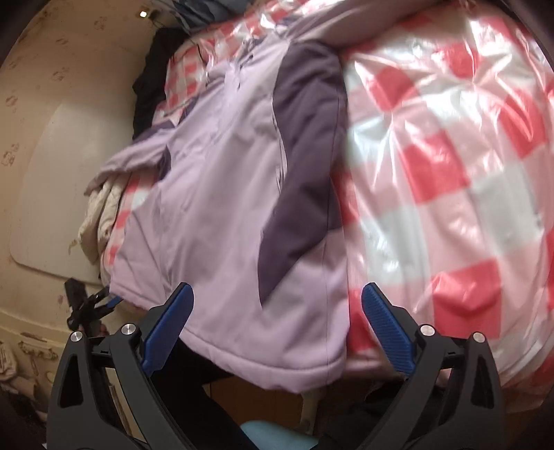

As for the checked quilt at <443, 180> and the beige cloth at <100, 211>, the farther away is the beige cloth.
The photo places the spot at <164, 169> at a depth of 542 mm.
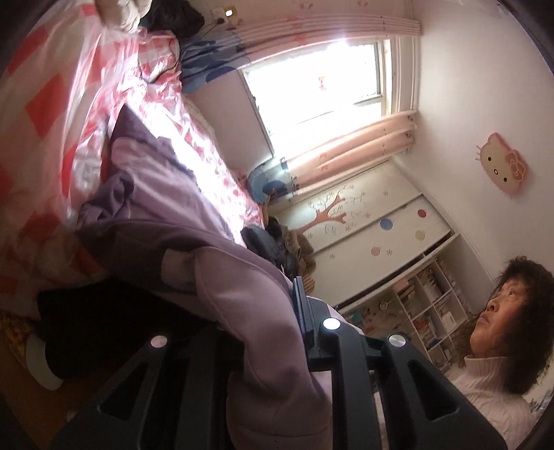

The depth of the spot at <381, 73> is 1441 mm.
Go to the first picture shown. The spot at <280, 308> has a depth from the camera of 204 mm.
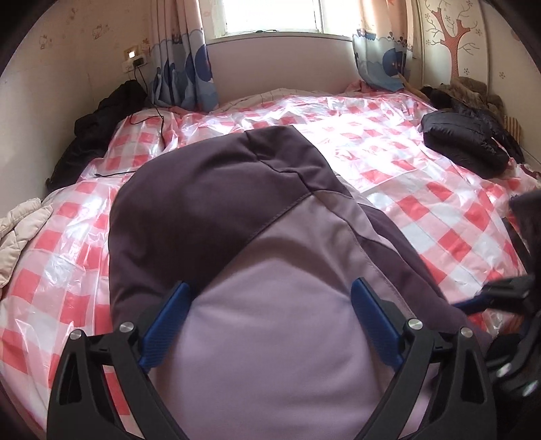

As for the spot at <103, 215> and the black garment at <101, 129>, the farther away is the black garment at <101, 129>.
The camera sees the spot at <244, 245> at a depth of 142 mm.
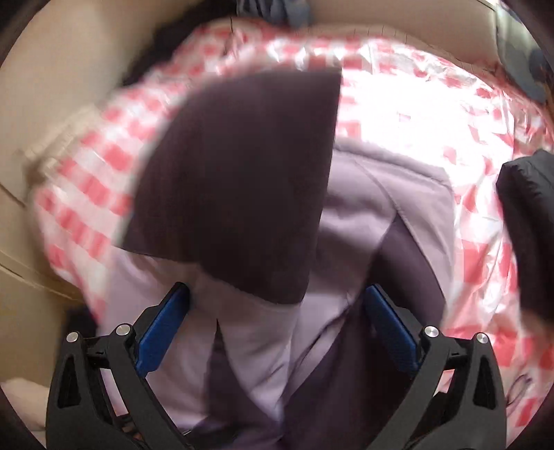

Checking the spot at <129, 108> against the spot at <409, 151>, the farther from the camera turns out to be the spot at <129, 108>.
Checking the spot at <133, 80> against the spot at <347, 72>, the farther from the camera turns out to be the spot at <133, 80>.
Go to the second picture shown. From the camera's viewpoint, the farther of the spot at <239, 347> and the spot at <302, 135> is the spot at <302, 135>.
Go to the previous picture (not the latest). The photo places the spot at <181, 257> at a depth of 135 mm.
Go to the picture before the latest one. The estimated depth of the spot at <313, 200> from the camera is 161 mm.
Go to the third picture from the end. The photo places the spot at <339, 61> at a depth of 1372 mm.
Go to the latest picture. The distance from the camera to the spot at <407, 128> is 376 mm.
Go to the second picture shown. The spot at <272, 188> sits 1942 mm from the camera.
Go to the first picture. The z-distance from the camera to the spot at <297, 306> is 192 mm.
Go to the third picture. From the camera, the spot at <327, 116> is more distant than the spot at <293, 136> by 651 mm.
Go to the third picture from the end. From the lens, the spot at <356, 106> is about 1741 mm away.
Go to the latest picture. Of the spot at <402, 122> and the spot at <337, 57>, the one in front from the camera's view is the spot at <402, 122>.
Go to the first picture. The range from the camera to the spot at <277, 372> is 179 mm.
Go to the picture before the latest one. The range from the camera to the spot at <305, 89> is 1133 mm.
